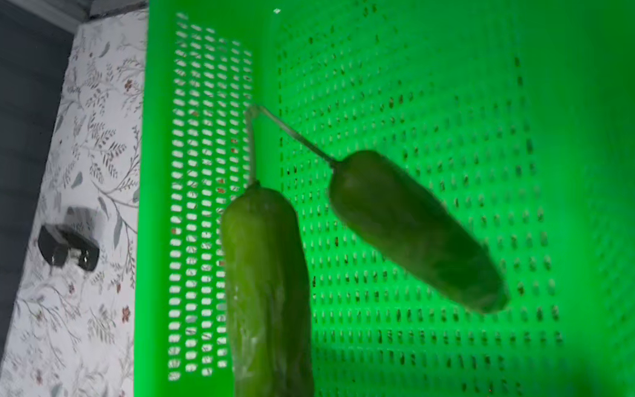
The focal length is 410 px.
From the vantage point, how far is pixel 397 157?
271mm

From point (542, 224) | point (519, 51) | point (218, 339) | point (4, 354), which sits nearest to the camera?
point (542, 224)

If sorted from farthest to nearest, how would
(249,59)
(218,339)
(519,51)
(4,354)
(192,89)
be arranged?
(4,354) > (249,59) > (192,89) > (218,339) > (519,51)

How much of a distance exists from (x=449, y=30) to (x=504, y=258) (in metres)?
0.135

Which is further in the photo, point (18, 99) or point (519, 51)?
point (18, 99)

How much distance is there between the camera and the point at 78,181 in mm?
514

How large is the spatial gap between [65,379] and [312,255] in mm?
379

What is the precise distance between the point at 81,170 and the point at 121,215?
0.125 m

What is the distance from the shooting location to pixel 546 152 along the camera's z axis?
0.227 metres

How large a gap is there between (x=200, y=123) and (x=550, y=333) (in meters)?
0.247

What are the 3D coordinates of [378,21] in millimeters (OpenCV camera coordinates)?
(41, -114, 300)

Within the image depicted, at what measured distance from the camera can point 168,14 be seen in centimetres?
29.8

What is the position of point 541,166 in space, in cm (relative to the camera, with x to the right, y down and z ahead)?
(11.5, -1.4, 22.8)

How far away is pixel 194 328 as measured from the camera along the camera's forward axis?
0.834 feet

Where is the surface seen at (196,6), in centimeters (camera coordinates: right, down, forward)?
(-9.4, -13.6, 31.5)

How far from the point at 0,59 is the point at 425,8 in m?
0.572

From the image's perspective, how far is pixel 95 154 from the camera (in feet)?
1.640

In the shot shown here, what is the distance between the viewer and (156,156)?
267 mm

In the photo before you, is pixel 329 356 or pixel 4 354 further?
pixel 4 354

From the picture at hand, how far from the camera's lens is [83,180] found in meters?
0.506

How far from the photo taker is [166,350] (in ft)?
0.785

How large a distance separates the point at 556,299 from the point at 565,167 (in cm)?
6.2
